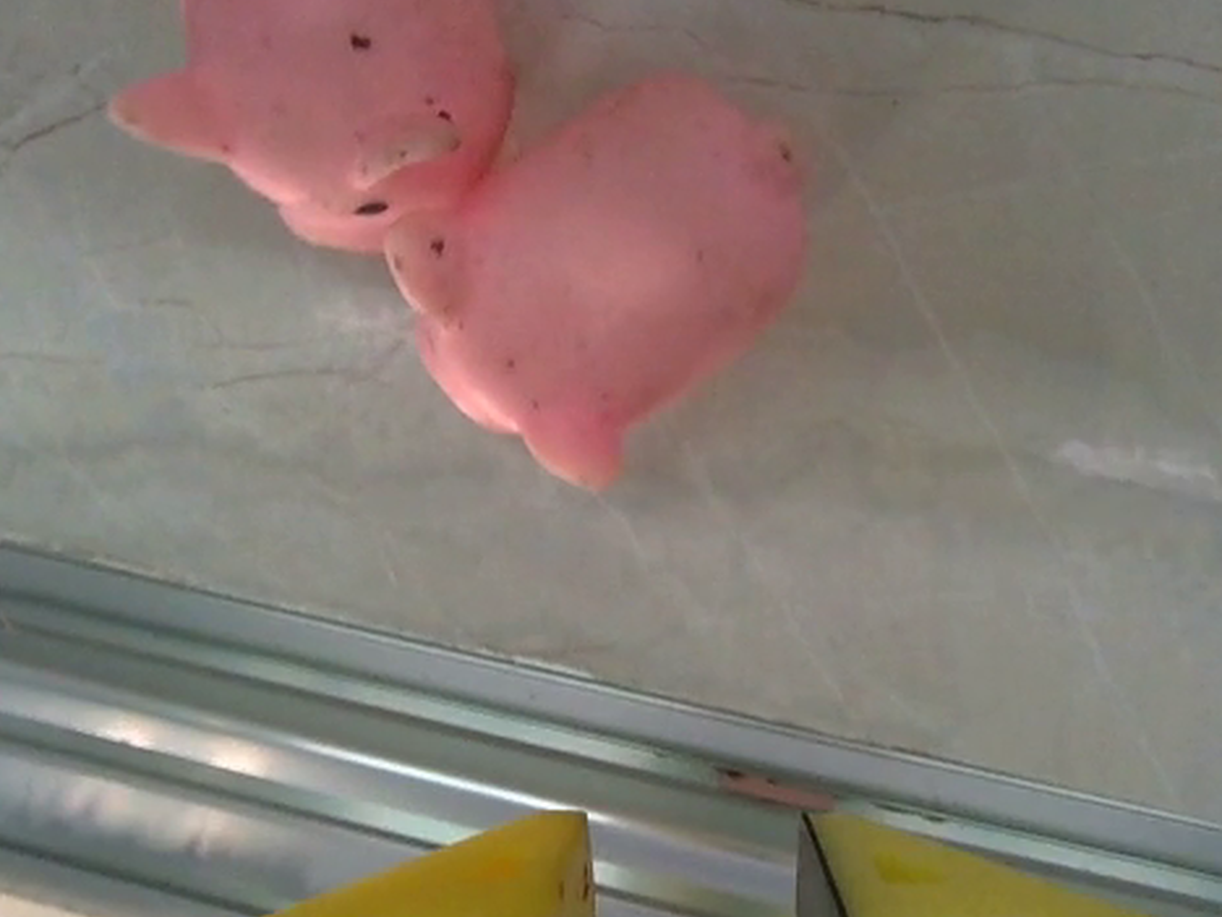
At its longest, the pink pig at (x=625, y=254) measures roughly 43 mm.
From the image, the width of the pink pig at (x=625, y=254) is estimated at 30 mm.
